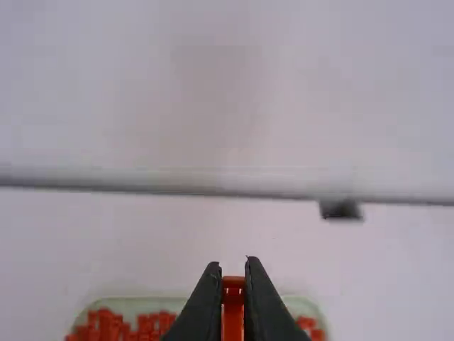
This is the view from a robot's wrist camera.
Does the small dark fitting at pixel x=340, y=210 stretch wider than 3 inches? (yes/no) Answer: No
